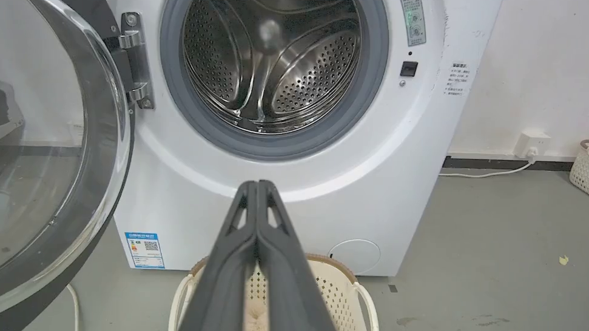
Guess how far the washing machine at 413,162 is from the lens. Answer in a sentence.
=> The distance between the lens and the washing machine at 413,162 is 534 millimetres.
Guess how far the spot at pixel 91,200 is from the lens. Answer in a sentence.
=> The distance between the lens and the spot at pixel 91,200 is 305 millimetres.
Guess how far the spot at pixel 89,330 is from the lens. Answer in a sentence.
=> The distance between the lens and the spot at pixel 89,330 is 533 millimetres.
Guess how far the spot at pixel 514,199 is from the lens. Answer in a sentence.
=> The distance between the lens and the spot at pixel 514,199 is 1058 millimetres.
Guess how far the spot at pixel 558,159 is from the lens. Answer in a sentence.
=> The distance between the lens and the spot at pixel 558,159 is 1211 millimetres.
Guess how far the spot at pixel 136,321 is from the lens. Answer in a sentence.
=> The distance between the lens and the spot at pixel 136,321 is 562 millimetres.
